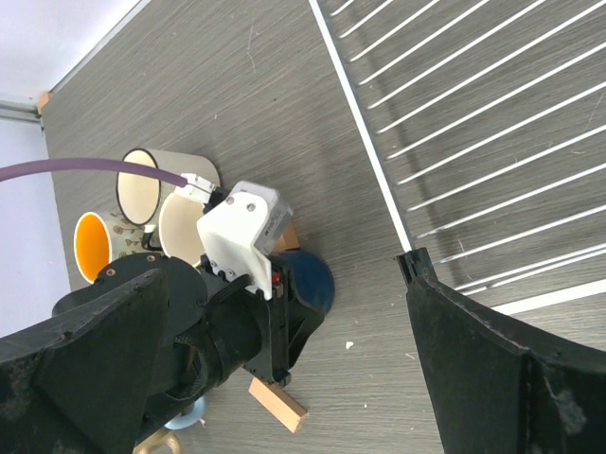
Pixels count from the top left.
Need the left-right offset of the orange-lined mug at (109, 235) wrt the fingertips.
left by 0.207 m
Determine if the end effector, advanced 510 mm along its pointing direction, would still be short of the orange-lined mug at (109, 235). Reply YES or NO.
NO
